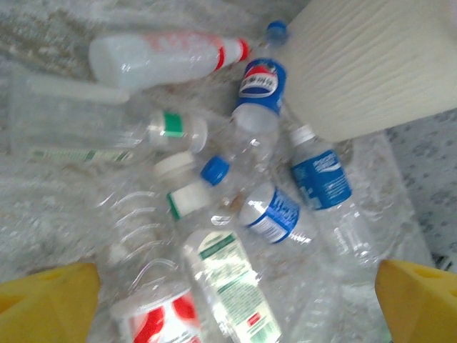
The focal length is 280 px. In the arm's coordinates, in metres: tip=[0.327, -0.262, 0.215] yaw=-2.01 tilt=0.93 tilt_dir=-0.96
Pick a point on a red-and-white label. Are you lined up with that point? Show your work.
Red-and-white label: at (172, 323)
Where the gripper would land if lowered straight down: (128, 270)
Error right in the image ≈ 0.034 m
Error up in the image ≈ -0.037 m
Image right, in the arm's axes = (cos(yaw), sin(yaw)) = (cos(-2.01), sin(-2.01)) = (-0.425, -0.905)
Image up, in the arm's axes = (-sin(yaw), cos(yaw)) = (0.905, -0.425)
Move = error right × image right + error up × image up = 0.034 × (-0.425, -0.905) + (-0.037) × (0.905, -0.425) = (-0.048, -0.015) m
Goal = tip + move = (0.327, -0.262) + (-0.048, -0.015) = (0.279, -0.277) m
Distance to move = √((-0.048)² + (-0.015)²) = 0.050 m
Lined up (within 0.02 m)? 0.050 ≥ 0.02, so no
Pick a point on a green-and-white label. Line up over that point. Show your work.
Green-and-white label: at (232, 280)
Where the gripper would land if lowered straight down: (128, 270)
Error right in the image ≈ 0.094 m
Error up in the image ≈ -0.009 m
Image right, in the arm's axes = (cos(yaw), sin(yaw)) = (cos(-2.01), sin(-2.01)) = (-0.425, -0.905)
Image up, in the arm's axes = (-sin(yaw), cos(yaw)) = (0.905, -0.425)
Move = error right × image right + error up × image up = 0.094 × (-0.425, -0.905) + (-0.009) × (0.905, -0.425) = (-0.048, -0.081) m
Goal = tip + move = (0.327, -0.262) + (-0.048, -0.081) = (0.279, -0.343) m
Distance to move = √((-0.048)² + (-0.081)²) = 0.094 m
Lined up already (within 0.02 m)? 0.094 ≥ 0.02, so no
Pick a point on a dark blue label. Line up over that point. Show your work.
Dark blue label: at (321, 179)
Where the gripper would land if lowered straight down: (128, 270)
Error right in the image ≈ 0.233 m
Error up in the image ≈ 0.111 m
Image right, in the arm's axes = (cos(yaw), sin(yaw)) = (cos(-2.01), sin(-2.01)) = (-0.425, -0.905)
Image up, in the arm's axes = (-sin(yaw), cos(yaw)) = (0.905, -0.425)
Move = error right × image right + error up × image up = 0.233 × (-0.425, -0.905) + 0.111 × (0.905, -0.425) = (0.001, -0.258) m
Goal = tip + move = (0.327, -0.262) + (0.001, -0.258) = (0.328, -0.520) m
Distance to move = √(0.001² + (-0.258)²) = 0.258 m
Lined up already (within 0.02 m)? 0.258 ≥ 0.02, so no
